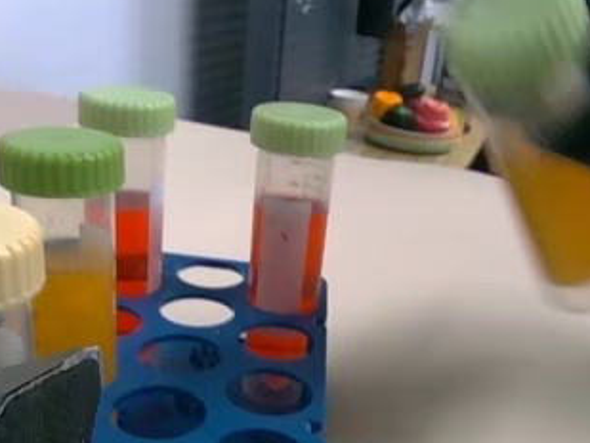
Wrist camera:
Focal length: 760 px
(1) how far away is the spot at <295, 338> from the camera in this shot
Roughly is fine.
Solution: 29cm.
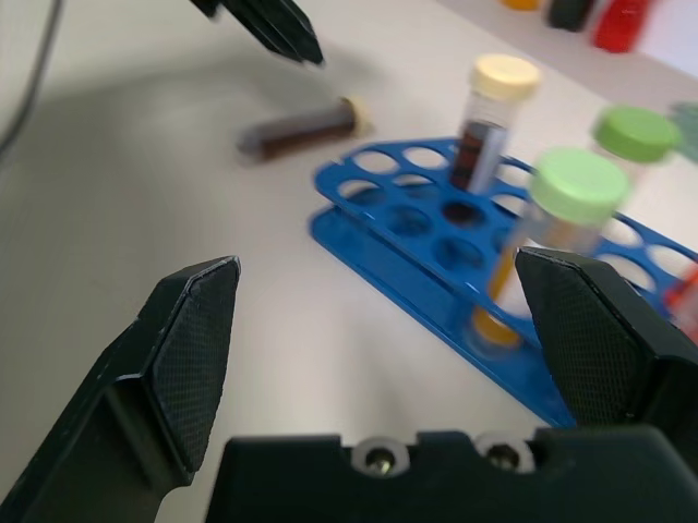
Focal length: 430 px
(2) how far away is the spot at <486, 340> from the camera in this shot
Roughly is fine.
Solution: 22cm.
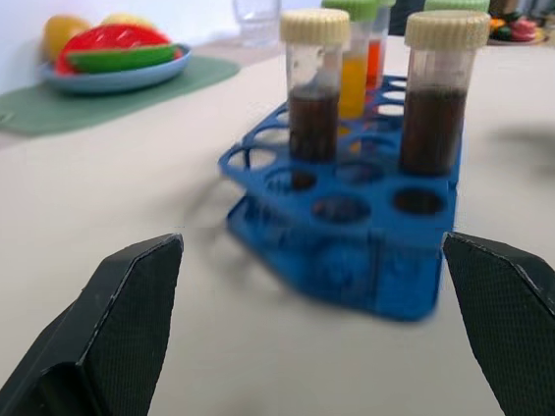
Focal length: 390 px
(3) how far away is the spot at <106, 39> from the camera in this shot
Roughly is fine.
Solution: 52cm.
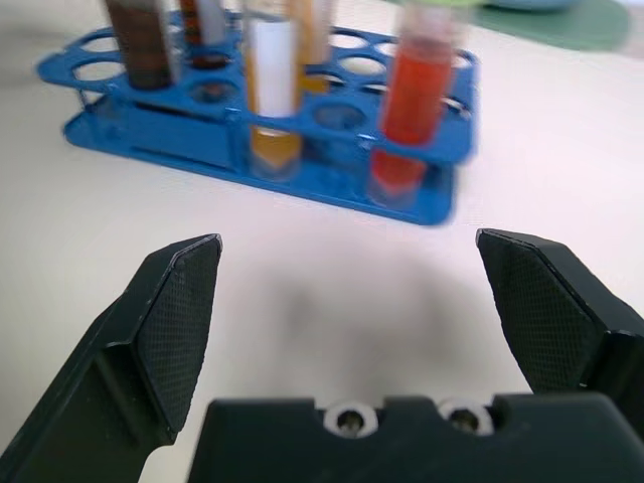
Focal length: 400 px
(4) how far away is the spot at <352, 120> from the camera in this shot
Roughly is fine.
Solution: 21cm.
